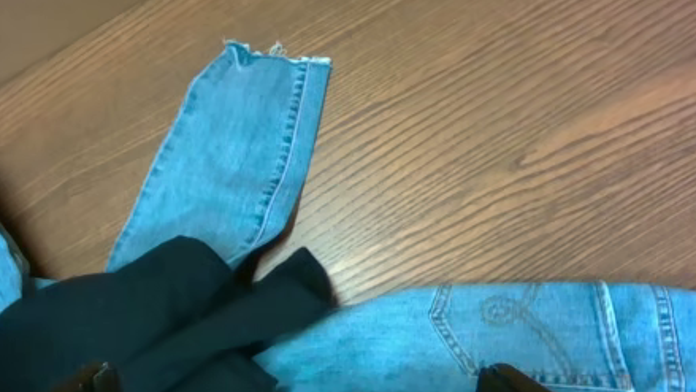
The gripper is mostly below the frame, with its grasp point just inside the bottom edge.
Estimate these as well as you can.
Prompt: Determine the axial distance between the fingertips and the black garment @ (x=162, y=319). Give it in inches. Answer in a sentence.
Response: In the gripper's forward direction, the gap from the tips to the black garment @ (x=162, y=319) measures 10.3in.

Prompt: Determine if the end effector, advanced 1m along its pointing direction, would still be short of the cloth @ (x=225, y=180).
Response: no

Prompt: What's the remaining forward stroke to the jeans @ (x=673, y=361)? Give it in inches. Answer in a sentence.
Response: The fingertips would come level with the jeans @ (x=673, y=361) after a forward move of 9.1in.

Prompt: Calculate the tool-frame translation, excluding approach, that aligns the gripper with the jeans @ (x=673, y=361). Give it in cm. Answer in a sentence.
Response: The sideways and vertical offset from the gripper's axis to the jeans @ (x=673, y=361) is 28.3cm to the right and 19.9cm down.

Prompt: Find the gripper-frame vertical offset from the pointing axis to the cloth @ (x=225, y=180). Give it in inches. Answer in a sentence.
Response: The up/down move of the end effector in its own frame that lines it up with the cloth @ (x=225, y=180) is 4.8in down.

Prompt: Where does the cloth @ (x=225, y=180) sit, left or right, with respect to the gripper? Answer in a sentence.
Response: The cloth @ (x=225, y=180) is positioned to the gripper's left.

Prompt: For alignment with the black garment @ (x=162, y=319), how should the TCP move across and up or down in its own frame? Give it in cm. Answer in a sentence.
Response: The alignment correction needed for the black garment @ (x=162, y=319) in the end effector's frame is 10.9cm to the left and 18.6cm down.

